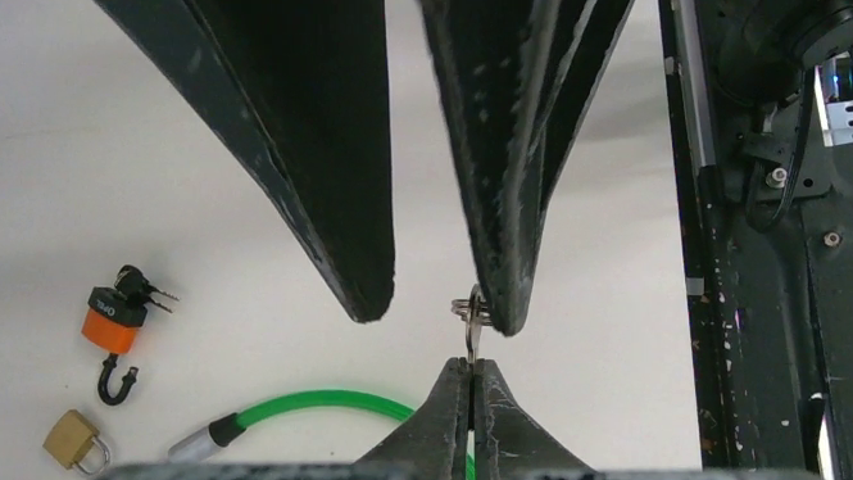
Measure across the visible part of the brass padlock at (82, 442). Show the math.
Real span: about 3.8 cm
Opposite edges: (61, 464), (96, 429)
Span in pixels = sqrt((96 - 61)^2 + (464 - 429)^2) = 49 px
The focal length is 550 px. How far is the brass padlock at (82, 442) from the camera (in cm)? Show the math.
Distance = focal length * real span / span in pixels = 550 * 3.8 / 49 = 42.7 cm
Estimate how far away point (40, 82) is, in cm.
53.3
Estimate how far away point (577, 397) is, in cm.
38.9
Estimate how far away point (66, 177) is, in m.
0.51
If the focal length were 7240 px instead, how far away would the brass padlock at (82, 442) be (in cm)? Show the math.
Distance = focal length * real span / span in pixels = 7240 * 3.8 / 49 = 561.5 cm
